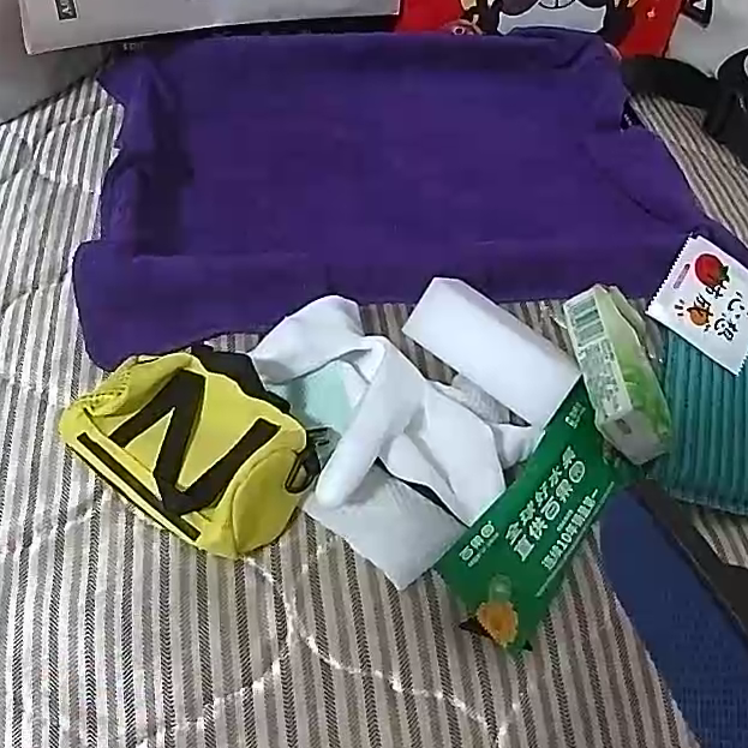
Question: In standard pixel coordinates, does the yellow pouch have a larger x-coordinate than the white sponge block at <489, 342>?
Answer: No.

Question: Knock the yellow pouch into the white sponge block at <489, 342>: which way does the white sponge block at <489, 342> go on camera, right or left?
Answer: Right.

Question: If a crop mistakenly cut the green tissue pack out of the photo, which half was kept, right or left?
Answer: Left.

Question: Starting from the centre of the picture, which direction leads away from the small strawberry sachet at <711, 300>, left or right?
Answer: Left.

